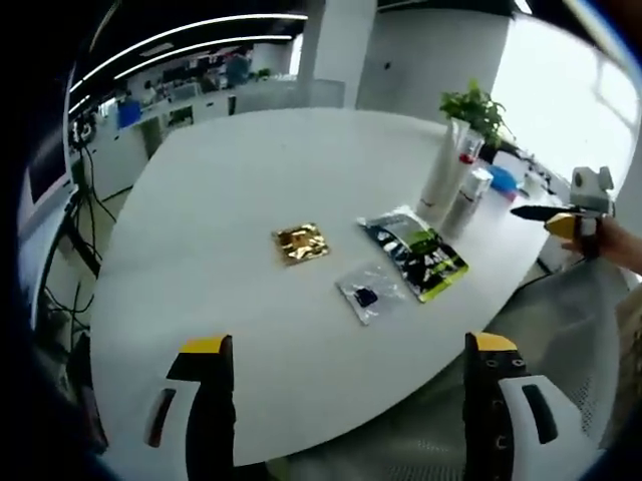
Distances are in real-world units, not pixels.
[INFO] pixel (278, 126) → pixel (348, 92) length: 239 cm.
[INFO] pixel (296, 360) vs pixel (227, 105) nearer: Pixel (296, 360).
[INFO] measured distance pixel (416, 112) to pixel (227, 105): 230 cm.
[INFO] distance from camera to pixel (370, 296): 24 cm.
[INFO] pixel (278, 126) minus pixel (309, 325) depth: 45 cm.
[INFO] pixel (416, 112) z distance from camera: 231 cm.
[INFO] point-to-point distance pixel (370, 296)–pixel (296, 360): 11 cm.
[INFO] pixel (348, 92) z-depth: 234 cm.
